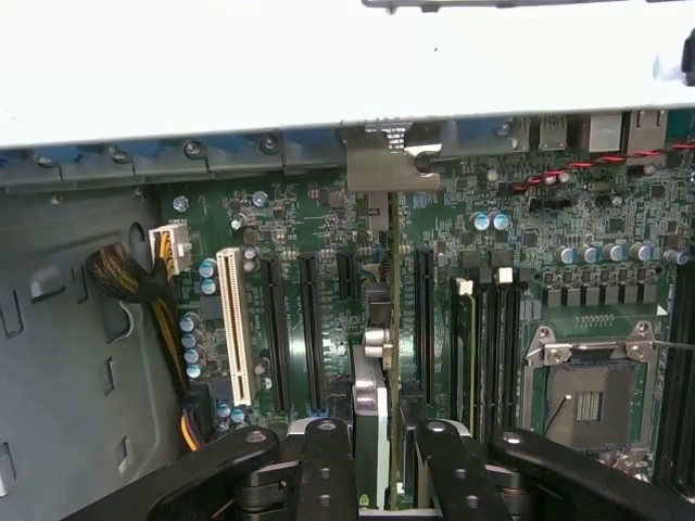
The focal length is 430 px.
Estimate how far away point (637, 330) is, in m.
0.239
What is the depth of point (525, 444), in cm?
9.9
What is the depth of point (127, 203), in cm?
20.4
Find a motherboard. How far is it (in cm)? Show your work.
Location: (505, 292)
Edges: (181, 338), (676, 289)
Size in pixels = √((676 − 181)² + (338 − 289)²) = 497 px
Physical size ≈ 27.3 cm
Depth = focal length × physical size / size in pixels = 430 × 27.3 / 497 = 23.6 cm
